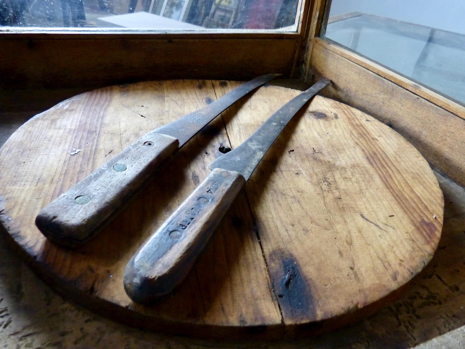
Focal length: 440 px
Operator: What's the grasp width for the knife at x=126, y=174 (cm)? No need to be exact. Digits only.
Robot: 3
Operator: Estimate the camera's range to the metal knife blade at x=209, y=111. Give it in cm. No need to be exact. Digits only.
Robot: 45
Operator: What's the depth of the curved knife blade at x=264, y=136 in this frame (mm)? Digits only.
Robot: 409
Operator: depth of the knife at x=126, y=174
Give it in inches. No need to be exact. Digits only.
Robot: 13
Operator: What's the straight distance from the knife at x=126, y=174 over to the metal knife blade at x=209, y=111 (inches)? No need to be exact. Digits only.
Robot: 6
